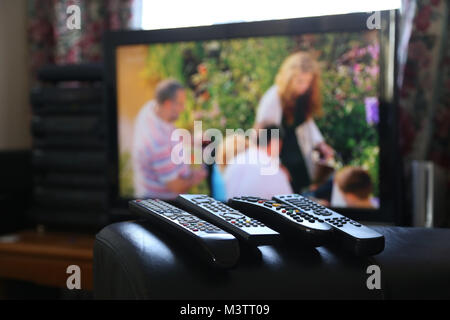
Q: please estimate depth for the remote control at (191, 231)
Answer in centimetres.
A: Approx. 98.3cm.
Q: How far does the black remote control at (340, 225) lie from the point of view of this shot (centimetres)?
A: Approx. 102.8cm.
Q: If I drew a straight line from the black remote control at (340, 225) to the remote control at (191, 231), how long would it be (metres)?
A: Approx. 0.191m.
